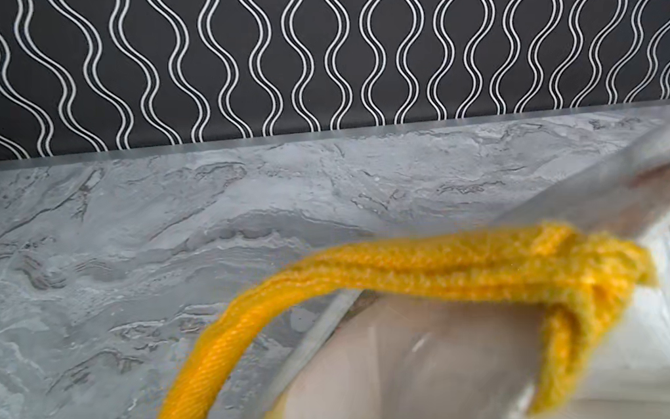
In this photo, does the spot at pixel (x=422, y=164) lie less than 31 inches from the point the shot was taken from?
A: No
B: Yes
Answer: B
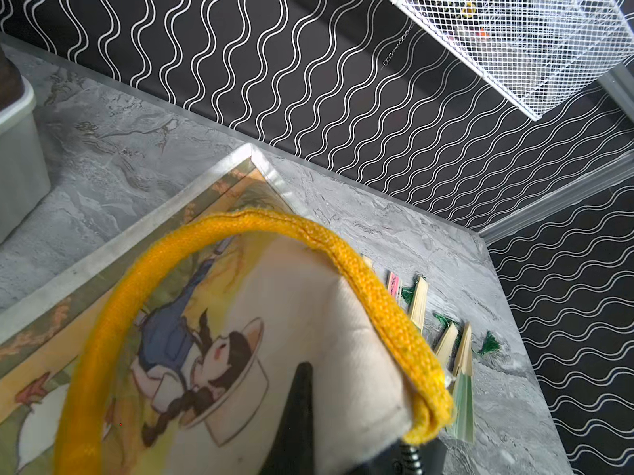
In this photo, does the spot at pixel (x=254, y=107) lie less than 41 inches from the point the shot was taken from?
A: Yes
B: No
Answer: A
